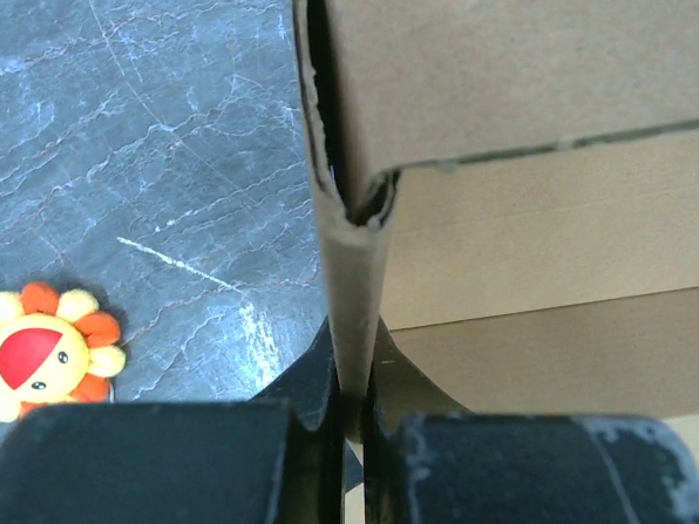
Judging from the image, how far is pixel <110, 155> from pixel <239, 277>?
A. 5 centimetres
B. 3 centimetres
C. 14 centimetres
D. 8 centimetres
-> D
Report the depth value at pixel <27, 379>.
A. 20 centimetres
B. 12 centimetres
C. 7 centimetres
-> A
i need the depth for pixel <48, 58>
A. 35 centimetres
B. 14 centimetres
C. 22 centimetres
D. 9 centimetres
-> C
